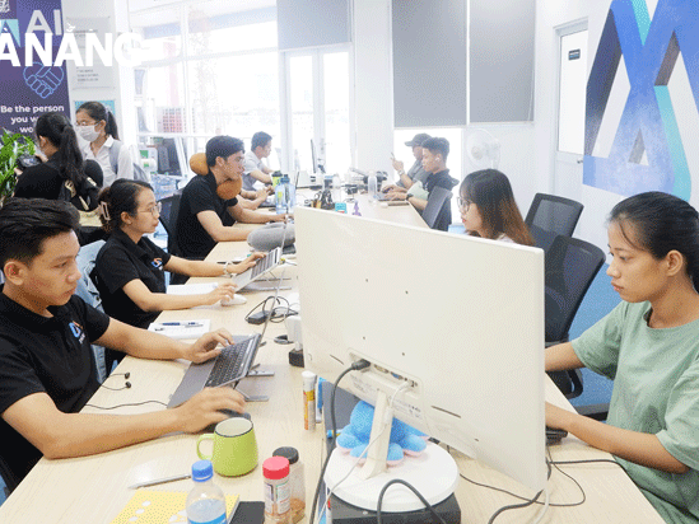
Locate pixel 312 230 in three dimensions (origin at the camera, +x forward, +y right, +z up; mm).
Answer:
(1256, -71, 60)

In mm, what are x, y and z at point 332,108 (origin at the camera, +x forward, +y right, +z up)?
(8902, -223, 2090)

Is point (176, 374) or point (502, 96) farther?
point (502, 96)

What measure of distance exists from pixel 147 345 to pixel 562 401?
1220 millimetres

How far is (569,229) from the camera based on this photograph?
3.13m

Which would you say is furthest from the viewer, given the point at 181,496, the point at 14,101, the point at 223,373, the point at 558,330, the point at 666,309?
the point at 14,101

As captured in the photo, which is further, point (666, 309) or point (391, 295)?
point (666, 309)

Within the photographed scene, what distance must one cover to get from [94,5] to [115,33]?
0.33m

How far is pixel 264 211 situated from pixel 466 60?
3852 millimetres

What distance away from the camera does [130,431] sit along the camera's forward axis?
146cm

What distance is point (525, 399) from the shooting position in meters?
0.88

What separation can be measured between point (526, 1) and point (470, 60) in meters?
0.89

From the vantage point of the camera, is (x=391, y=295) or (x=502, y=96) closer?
(x=391, y=295)

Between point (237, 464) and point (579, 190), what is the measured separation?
19.8 ft

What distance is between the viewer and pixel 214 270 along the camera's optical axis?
3.11 meters

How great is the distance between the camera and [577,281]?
2.30 metres

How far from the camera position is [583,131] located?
6.49 meters

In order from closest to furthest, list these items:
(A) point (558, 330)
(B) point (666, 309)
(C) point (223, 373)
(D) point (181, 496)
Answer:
(D) point (181, 496) → (B) point (666, 309) → (C) point (223, 373) → (A) point (558, 330)

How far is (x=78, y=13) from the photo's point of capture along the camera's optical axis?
21.7 ft

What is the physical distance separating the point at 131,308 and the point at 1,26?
5327mm

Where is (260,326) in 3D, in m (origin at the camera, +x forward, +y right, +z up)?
(2.33, -0.32, -0.23)

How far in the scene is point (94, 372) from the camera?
193cm

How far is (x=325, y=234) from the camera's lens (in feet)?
3.96
